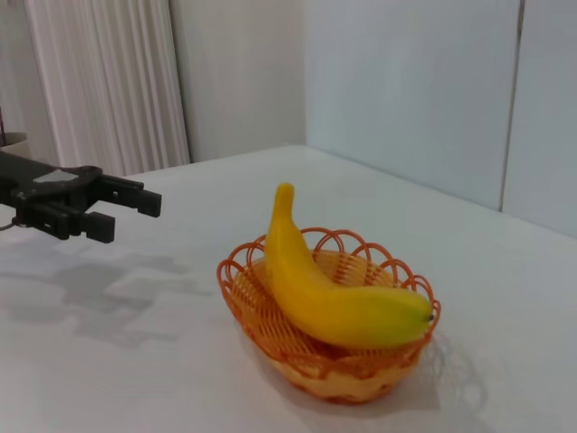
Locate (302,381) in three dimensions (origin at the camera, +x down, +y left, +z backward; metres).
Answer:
(0.089, -0.004, -0.296)

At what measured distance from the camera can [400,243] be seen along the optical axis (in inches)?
20.11

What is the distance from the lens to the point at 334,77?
773mm

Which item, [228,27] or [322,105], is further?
[228,27]

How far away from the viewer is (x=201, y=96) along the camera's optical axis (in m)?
1.696

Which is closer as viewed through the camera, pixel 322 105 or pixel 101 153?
pixel 322 105

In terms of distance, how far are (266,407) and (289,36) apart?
97.6 cm

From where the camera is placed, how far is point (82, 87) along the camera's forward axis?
1657 mm

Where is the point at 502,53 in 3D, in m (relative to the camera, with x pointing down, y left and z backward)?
(-0.154, -0.196, -0.518)

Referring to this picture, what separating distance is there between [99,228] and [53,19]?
141.2 centimetres

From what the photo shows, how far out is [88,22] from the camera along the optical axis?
1.592m

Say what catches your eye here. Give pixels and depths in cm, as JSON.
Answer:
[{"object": "curtain", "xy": [98, 82], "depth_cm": 167.5}, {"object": "basket", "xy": [315, 371], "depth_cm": 28.6}, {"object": "banana", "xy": [315, 299], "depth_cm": 32.7}]

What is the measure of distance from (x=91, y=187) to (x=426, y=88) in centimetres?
38.1

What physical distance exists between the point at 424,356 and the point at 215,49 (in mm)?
1314

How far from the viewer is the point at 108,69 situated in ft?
5.487

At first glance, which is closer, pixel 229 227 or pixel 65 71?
pixel 229 227

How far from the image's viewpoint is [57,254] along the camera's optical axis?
532mm

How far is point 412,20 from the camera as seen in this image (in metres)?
0.613
